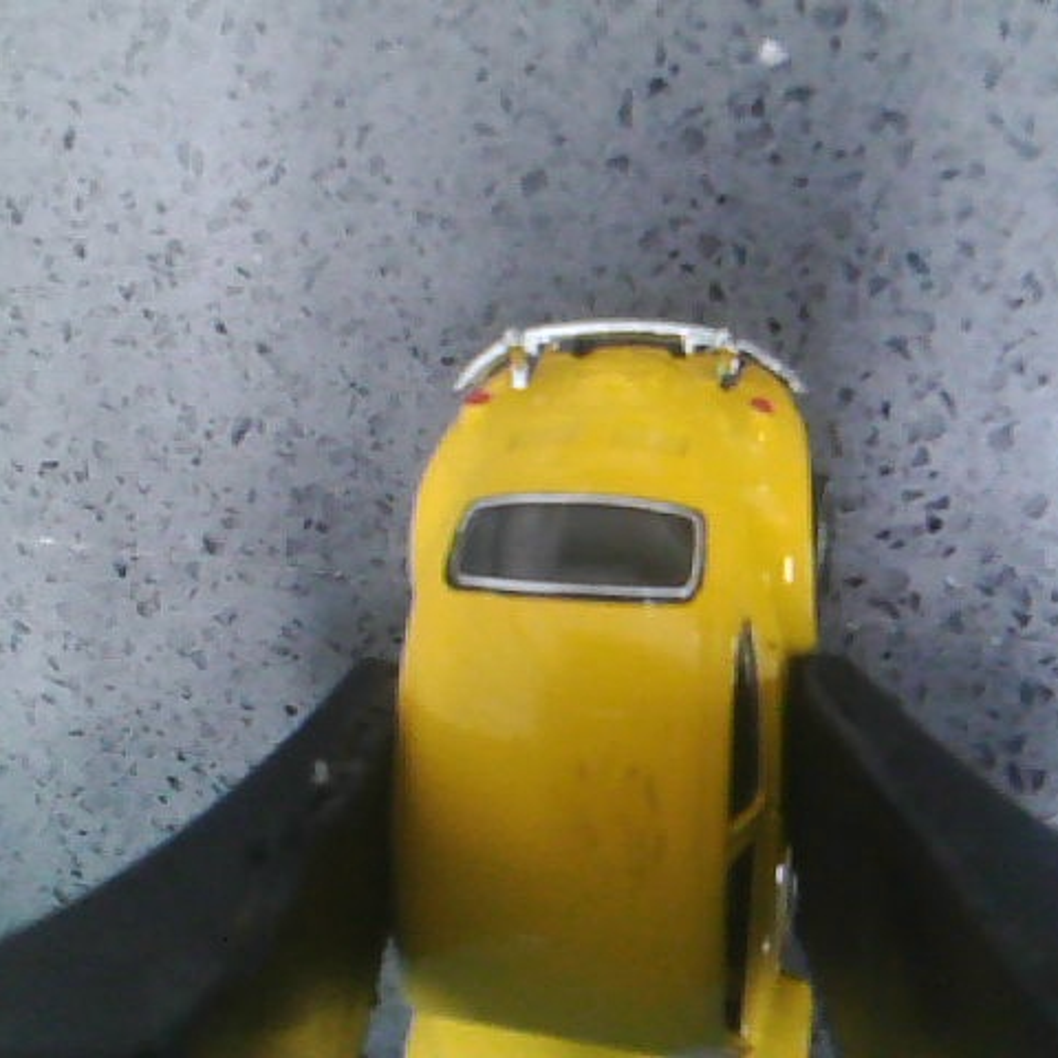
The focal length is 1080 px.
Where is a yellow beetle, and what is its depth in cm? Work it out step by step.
Pixel: (613, 556)
Edges: (399, 687), (782, 691)
Span in pixels = sqrt((782 - 399)^2 + (691 - 687)^2) = 383 px
True span: about 3.7 cm
Depth = focal length * true span / span in pixels = 1080 * 3.7 / 383 = 10.4 cm
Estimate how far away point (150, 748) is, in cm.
16.5
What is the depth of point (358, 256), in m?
0.149
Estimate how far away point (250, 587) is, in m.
0.158
